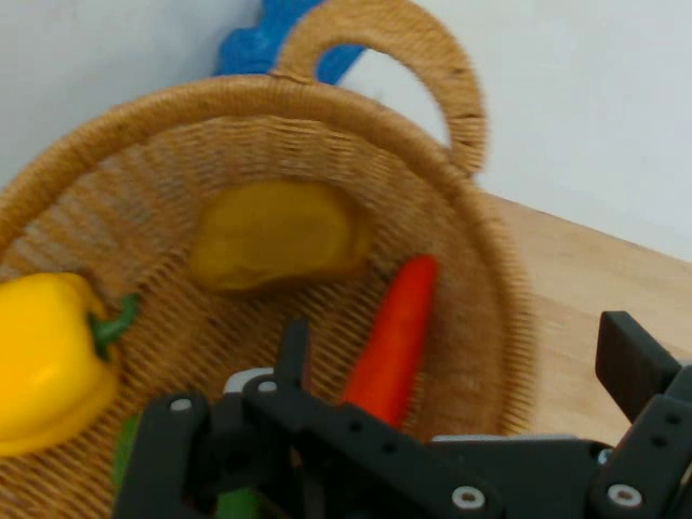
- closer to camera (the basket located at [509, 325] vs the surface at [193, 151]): the basket located at [509, 325]
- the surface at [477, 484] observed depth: 9.6 cm
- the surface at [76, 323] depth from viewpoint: 30.0 cm
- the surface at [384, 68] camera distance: 42.9 cm
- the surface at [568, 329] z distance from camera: 33.9 cm
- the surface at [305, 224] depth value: 32.3 cm
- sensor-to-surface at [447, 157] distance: 29.4 cm
